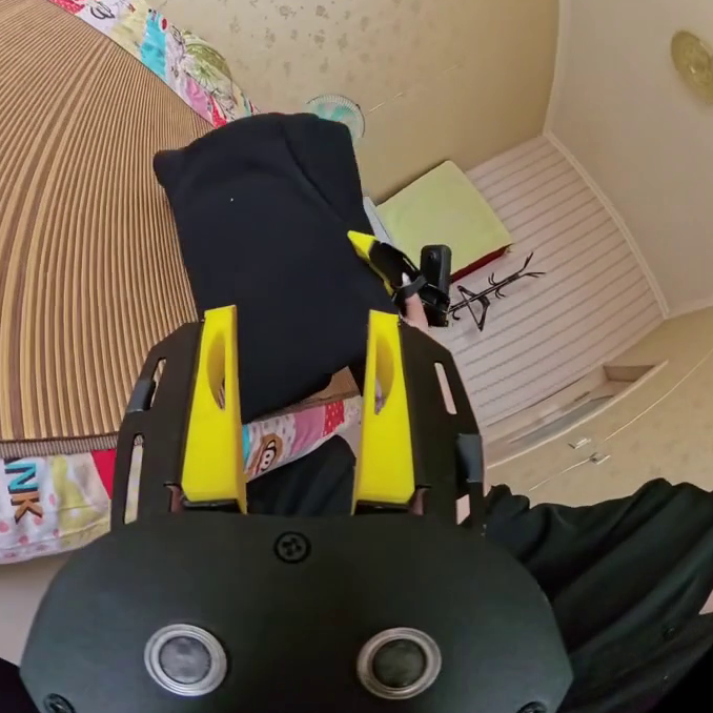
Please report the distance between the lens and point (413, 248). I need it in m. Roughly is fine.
2.58 meters from the camera.

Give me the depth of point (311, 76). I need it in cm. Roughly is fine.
That's 124 centimeters.

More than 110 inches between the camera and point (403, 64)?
no

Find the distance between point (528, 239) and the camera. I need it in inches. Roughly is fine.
About 103 inches.

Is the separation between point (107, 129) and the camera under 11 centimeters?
no

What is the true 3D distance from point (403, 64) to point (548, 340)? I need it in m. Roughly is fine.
Around 2.61 meters, point to point.

